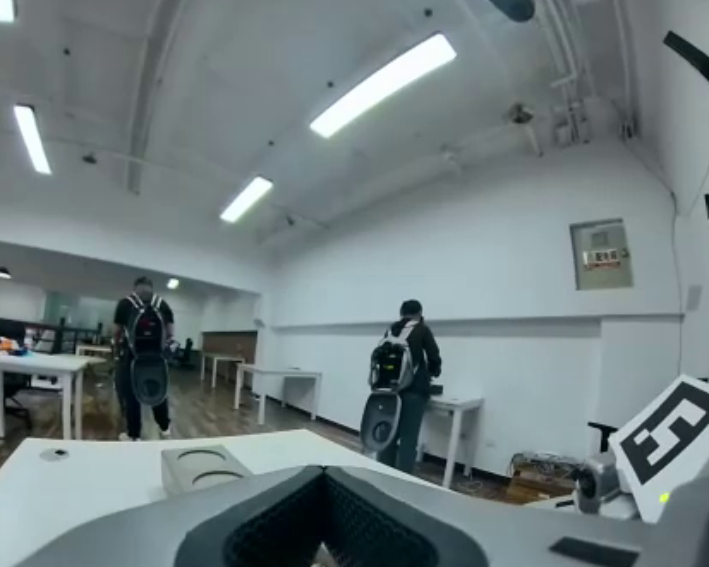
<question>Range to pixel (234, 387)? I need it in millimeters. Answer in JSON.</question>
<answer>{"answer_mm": 4956}</answer>
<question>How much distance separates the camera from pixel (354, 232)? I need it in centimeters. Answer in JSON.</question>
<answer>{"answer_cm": 362.9}</answer>
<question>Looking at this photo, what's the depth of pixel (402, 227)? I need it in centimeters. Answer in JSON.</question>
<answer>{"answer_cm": 310.8}</answer>
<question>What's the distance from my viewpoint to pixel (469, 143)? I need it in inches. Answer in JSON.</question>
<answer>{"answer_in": 92.8}</answer>
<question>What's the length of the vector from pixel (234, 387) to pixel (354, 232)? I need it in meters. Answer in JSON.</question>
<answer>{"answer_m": 4.138}</answer>
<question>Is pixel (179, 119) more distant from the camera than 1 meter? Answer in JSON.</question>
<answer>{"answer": true}</answer>
